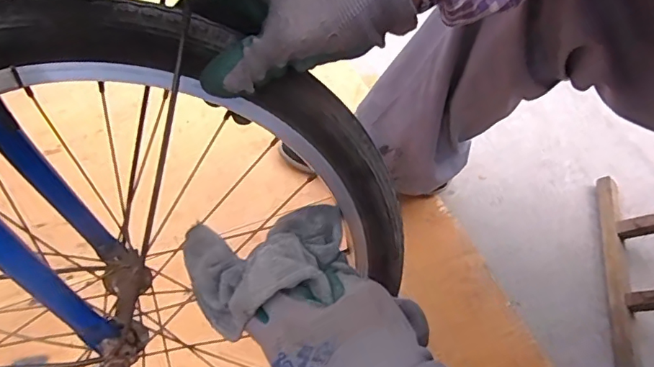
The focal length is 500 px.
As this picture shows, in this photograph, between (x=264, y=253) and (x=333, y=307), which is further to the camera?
(x=264, y=253)

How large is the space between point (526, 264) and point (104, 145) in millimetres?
656

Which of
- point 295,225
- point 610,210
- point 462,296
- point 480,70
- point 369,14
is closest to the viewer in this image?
point 369,14

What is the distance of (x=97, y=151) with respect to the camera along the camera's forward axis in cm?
76.3

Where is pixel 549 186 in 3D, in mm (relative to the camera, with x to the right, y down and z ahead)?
(359, 4, 800)

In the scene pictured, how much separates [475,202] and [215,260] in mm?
499

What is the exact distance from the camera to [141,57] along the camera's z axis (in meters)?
0.31

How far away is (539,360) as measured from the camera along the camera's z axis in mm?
626

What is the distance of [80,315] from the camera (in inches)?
13.74

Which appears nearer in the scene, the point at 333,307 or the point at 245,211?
the point at 333,307

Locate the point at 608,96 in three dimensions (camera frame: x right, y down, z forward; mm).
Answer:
(255, -79, 451)

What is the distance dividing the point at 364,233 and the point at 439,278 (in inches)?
12.19

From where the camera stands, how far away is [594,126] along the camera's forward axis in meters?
0.86

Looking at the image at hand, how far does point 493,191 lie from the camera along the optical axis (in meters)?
0.77

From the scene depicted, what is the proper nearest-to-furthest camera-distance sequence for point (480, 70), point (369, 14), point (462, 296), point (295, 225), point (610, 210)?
point (369, 14), point (295, 225), point (480, 70), point (462, 296), point (610, 210)

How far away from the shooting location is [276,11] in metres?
0.29

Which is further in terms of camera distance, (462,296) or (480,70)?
(462,296)

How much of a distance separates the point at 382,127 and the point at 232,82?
34.3cm

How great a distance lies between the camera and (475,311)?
65.4 centimetres

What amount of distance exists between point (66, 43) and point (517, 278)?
618mm

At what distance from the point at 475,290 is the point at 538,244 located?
0.472 ft

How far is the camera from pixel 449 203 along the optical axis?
29.47 inches

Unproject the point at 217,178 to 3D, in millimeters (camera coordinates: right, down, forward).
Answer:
(-163, -7, 737)
